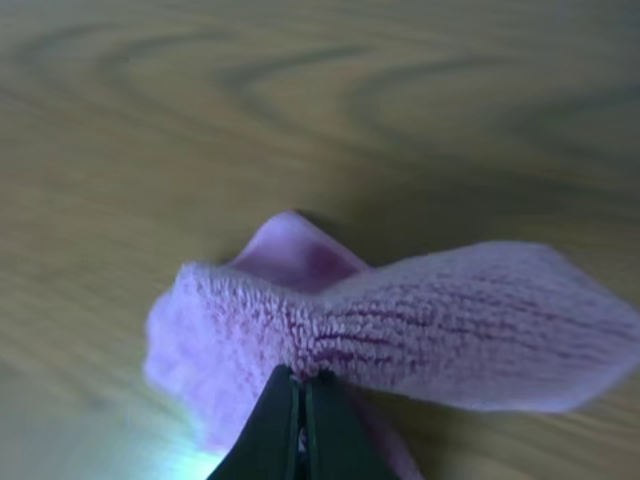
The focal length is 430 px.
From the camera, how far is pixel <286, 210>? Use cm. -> Approximately 28.6 centimeters.
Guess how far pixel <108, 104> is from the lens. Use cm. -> Approximately 32.8 centimeters.
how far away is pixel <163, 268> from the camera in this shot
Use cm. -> Approximately 29.6 centimeters.
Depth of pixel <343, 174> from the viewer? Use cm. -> Approximately 28.3 centimeters.
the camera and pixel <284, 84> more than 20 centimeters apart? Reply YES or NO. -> YES.
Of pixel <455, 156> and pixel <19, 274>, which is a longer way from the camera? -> Pixel <19, 274>.
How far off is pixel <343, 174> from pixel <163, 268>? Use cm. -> Approximately 14.0 centimeters.
